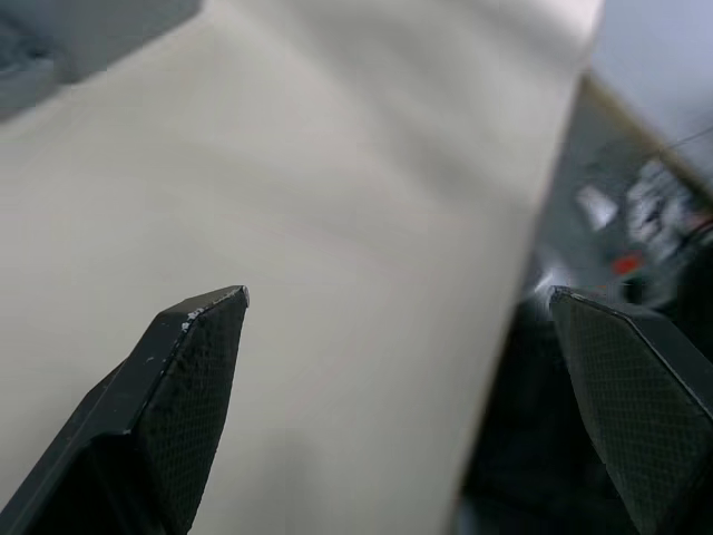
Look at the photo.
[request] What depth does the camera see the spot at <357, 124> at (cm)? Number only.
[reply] 21.8
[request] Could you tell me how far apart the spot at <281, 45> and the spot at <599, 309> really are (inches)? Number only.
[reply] 7.9
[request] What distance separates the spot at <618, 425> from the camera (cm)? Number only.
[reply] 7.4
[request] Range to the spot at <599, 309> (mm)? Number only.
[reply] 82
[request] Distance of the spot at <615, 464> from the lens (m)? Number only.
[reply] 0.074
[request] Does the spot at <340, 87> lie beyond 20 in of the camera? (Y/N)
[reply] N
